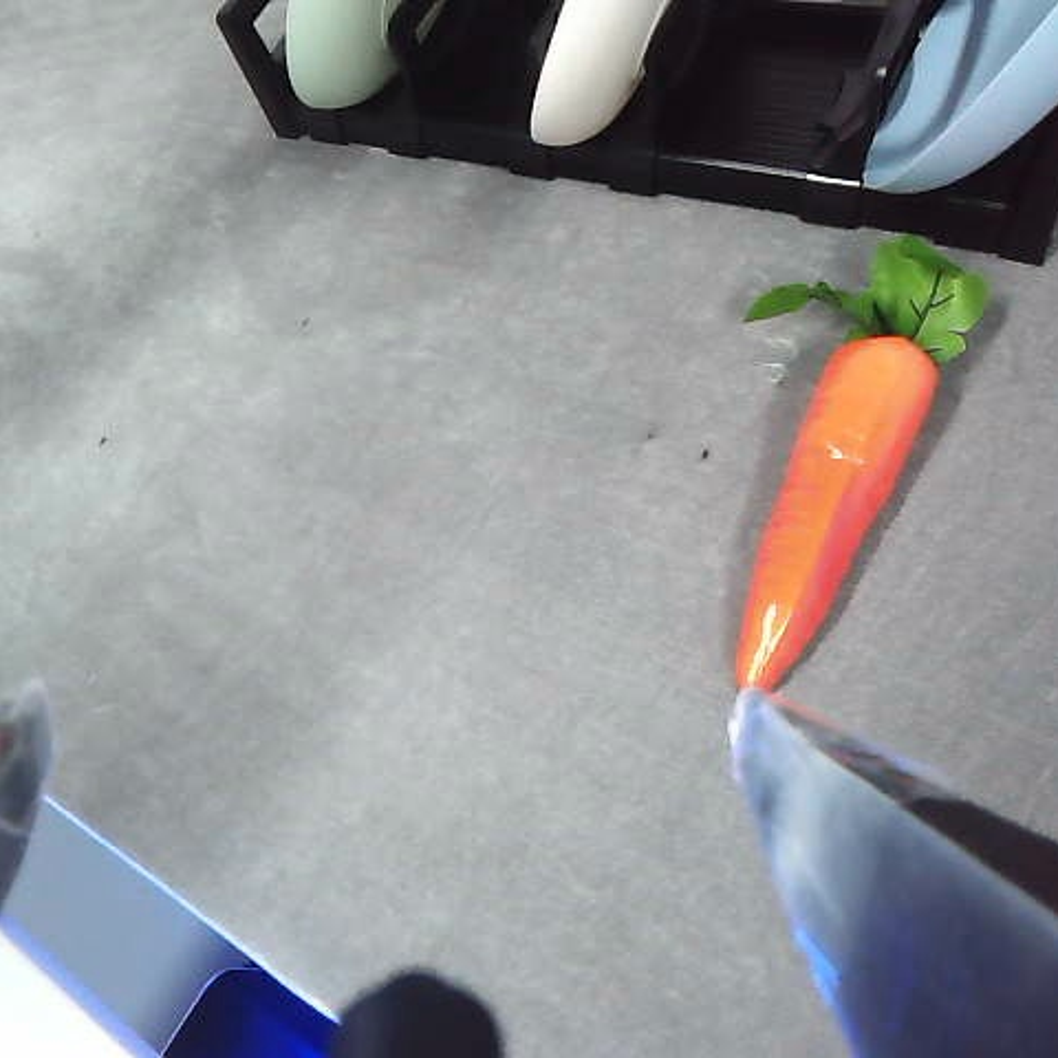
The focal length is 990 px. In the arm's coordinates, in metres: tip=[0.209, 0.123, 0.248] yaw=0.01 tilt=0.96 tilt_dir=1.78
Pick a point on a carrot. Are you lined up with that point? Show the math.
Carrot: pixel (836, 494)
Going straight down, the gripper lands at: (590, 977)
Error right in the image ≈ 0.103 m
Error up in the image ≈ 0.145 m
Image right, in the arm's axes = (cos(yaw), sin(yaw)) = (cos(0.01), sin(0.01)) = (1.000, 0.010)
Image up, in the arm's axes = (-sin(yaw), cos(yaw)) = (-0.010, 1.000)
Move = error right × image right + error up × image up = 0.103 × (1.000, 0.010) + 0.145 × (-0.010, 1.000) = (0.102, 0.146) m
Target = tip + move = (0.209, 0.123) + (0.102, 0.146) = (0.311, 0.269) m
Distance to move = √(0.102² + 0.146²) = 0.178 m
Lined up (within 0.02 m)? 0.178 ≥ 0.02, so no
